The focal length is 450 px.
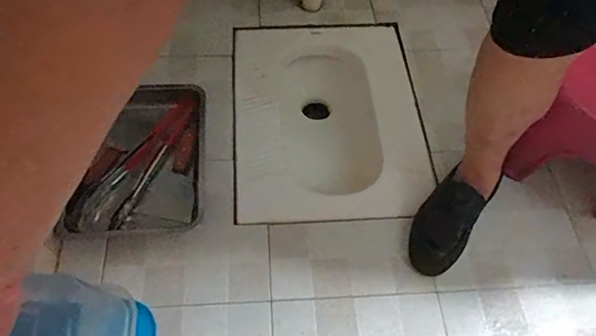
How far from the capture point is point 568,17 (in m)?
0.511

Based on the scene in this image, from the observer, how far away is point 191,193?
0.884 meters

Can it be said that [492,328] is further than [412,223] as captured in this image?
No

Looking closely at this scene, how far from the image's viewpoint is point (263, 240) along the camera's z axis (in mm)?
867

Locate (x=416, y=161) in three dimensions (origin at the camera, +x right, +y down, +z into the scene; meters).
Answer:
(0.251, -0.014, 0.969)

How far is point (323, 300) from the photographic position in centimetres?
81.3

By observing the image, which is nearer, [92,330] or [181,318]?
[92,330]

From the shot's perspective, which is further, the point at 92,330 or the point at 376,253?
the point at 376,253

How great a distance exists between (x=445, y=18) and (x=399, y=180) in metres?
0.467

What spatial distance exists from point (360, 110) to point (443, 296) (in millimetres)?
474

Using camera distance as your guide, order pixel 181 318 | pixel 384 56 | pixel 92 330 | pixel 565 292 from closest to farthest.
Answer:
pixel 92 330 < pixel 181 318 < pixel 565 292 < pixel 384 56

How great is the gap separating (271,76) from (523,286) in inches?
28.02

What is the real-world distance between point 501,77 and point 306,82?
57.6cm

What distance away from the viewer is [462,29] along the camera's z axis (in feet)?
3.624

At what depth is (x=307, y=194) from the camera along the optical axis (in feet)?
3.079

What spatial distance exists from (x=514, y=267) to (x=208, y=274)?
1.881ft

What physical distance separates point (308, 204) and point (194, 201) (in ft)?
0.742

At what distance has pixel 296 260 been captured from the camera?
2.792ft

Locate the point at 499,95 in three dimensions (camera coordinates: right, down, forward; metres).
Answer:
(0.293, -0.106, 0.666)

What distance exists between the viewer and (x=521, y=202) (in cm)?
93.4

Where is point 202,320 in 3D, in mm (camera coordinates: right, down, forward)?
(-162, 259, 772)

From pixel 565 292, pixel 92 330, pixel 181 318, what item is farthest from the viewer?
pixel 565 292

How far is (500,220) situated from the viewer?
3.008 feet
